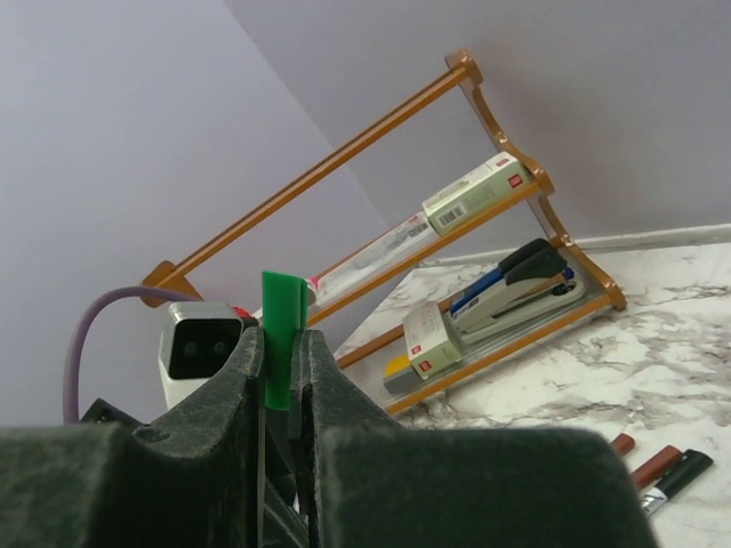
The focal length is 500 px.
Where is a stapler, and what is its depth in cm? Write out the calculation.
Position in the image: (531, 284)
Opposite edges: (452, 321), (567, 264)
Span in pixels = √((567 − 452)² + (321 − 264)²) = 128 px
Physical span ≈ 14.4 cm
Depth = focal length × physical span ÷ span in pixels = 500 × 14.4 ÷ 128 = 56.2 cm
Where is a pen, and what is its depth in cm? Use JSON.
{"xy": [687, 470], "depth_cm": 34.0}
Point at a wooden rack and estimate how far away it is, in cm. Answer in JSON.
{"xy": [460, 77], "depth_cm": 51.4}
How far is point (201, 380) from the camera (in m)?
0.289
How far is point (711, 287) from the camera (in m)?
0.468
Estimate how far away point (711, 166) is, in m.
0.498
